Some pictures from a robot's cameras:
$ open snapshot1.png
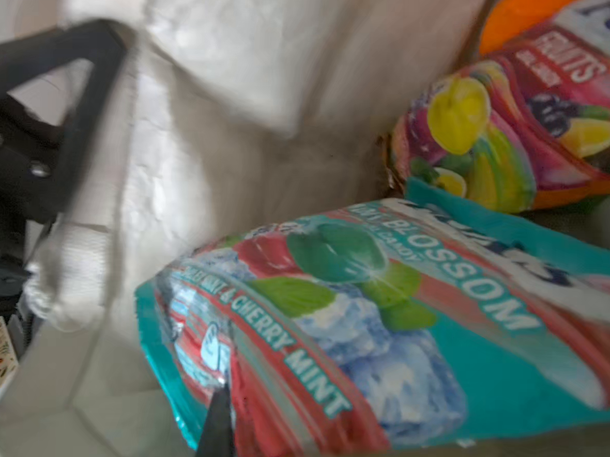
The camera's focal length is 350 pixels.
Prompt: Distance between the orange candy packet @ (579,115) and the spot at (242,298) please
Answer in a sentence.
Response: The vector from the orange candy packet @ (579,115) to the spot at (242,298) has a length of 174 mm.

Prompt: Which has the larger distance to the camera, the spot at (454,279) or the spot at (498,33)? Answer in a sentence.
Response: For the spot at (454,279) versus the spot at (498,33), the deeper object is the spot at (498,33).

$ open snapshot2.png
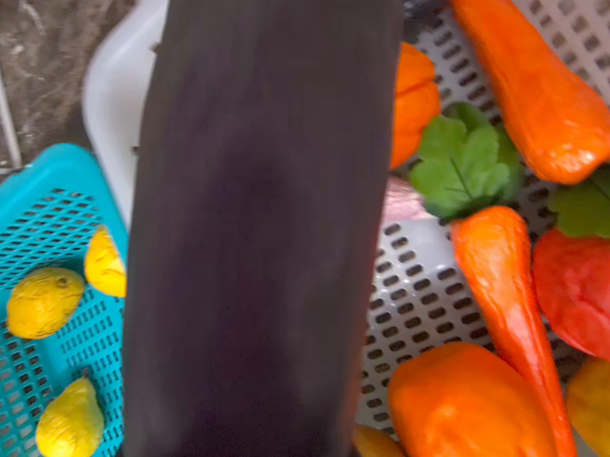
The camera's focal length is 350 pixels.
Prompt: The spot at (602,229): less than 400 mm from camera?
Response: yes

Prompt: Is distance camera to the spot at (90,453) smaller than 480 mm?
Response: yes

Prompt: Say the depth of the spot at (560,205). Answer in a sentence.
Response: The image puts the spot at (560,205) at a depth of 202 mm.

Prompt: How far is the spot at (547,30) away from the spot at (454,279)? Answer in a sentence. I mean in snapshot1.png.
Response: The spot at (454,279) lies at a distance from the spot at (547,30) of about 156 mm.

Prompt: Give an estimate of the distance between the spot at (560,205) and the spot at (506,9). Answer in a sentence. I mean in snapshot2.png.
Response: distance from the spot at (560,205) to the spot at (506,9) is roughly 101 mm

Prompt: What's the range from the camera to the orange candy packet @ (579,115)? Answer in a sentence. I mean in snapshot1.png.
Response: From where the picture was taken, the orange candy packet @ (579,115) is about 180 mm away.

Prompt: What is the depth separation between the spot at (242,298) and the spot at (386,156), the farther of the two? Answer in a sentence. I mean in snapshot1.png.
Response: With the spot at (242,298) set to zero depth, the spot at (386,156) sits at 145 mm.

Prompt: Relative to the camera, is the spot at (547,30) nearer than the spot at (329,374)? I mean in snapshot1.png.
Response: no

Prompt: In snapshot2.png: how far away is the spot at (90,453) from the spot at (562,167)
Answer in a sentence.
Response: The distance from the spot at (562,167) to the spot at (90,453) is 393 mm.

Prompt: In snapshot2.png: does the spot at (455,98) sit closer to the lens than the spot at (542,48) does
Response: no

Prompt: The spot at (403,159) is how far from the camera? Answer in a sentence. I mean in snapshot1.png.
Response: The spot at (403,159) is at a depth of 220 mm.

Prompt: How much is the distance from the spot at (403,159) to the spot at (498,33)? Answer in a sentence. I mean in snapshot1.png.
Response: From the spot at (403,159) to the spot at (498,33) it is 87 mm.

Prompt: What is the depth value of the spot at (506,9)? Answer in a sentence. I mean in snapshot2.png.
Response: From where the picture was taken, the spot at (506,9) is about 204 mm away.

